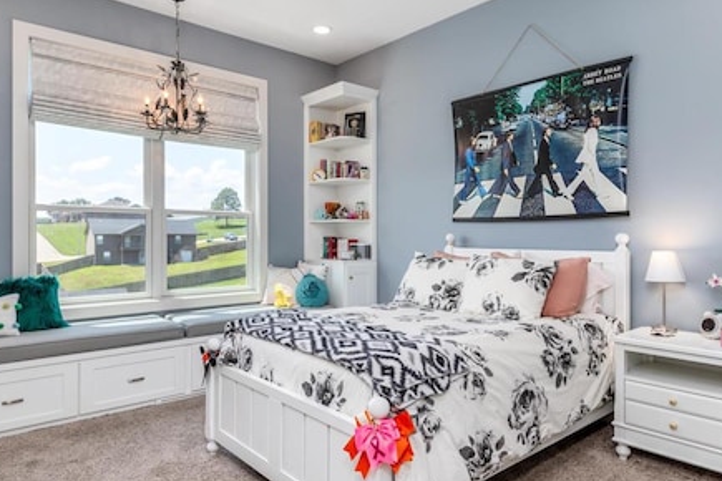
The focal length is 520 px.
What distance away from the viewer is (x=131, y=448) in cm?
278

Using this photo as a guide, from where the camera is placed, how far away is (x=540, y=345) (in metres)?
2.43

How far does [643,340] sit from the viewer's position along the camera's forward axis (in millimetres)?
2531

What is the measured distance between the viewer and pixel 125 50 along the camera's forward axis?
12.7 ft

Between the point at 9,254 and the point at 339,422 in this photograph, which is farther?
the point at 9,254

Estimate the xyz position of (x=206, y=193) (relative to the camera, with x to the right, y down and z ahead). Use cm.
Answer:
(-130, -40, 441)

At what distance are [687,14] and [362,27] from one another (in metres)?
2.37

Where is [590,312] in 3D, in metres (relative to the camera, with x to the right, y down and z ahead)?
(1.34, 0.42, 2.98)

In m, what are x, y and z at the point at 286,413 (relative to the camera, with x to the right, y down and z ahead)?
(-0.31, 0.73, 2.19)

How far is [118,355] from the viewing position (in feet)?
10.9

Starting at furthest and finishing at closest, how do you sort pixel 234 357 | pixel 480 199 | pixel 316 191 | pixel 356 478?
pixel 316 191
pixel 480 199
pixel 234 357
pixel 356 478

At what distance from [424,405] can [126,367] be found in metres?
2.33

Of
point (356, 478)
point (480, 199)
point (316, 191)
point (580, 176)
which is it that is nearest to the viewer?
point (356, 478)

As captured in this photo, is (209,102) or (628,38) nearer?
(628,38)

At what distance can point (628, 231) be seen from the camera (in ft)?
9.84

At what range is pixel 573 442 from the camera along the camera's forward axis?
9.16 feet

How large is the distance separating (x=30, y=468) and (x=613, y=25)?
13.0 feet

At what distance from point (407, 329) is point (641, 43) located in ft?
6.99

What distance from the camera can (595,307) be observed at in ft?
9.83

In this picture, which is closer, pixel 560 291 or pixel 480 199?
pixel 560 291

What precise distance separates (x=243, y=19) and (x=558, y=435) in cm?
367

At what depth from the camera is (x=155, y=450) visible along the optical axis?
276 cm

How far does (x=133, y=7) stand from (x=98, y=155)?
114 cm
